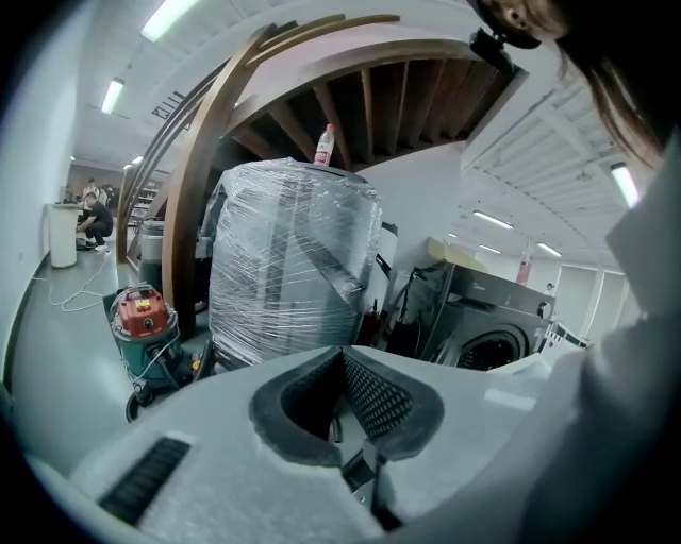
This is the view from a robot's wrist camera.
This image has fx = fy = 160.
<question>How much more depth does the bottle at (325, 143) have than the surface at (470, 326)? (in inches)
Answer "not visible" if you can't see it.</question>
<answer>4.6</answer>
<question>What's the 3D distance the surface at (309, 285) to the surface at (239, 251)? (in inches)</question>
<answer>11.1</answer>
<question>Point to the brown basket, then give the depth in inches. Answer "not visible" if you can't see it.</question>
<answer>not visible</answer>
